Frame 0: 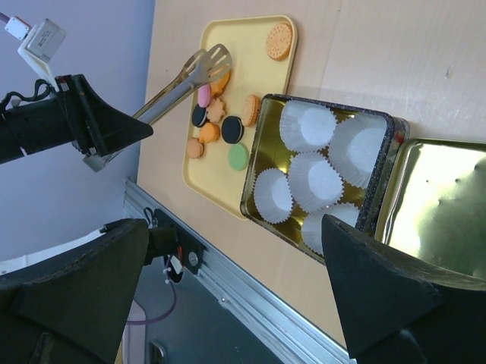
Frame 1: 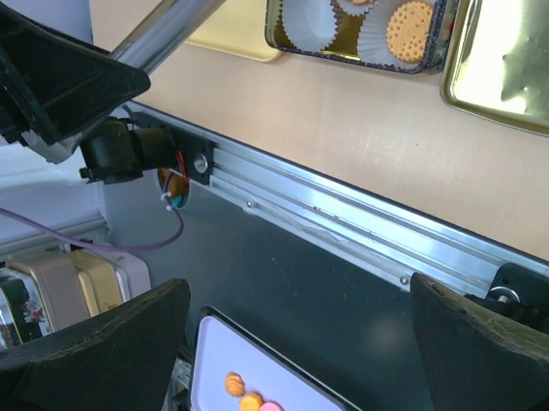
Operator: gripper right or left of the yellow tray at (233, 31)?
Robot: Right.
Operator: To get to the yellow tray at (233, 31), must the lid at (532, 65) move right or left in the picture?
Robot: Left.
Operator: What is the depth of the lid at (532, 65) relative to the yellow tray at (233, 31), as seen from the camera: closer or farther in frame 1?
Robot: Closer.
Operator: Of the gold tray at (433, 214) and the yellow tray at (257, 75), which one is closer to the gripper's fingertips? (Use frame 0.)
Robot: The gold tray.
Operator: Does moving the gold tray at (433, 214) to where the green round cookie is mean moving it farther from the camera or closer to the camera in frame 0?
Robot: Farther.
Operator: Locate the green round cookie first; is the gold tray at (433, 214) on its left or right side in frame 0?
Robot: Right.
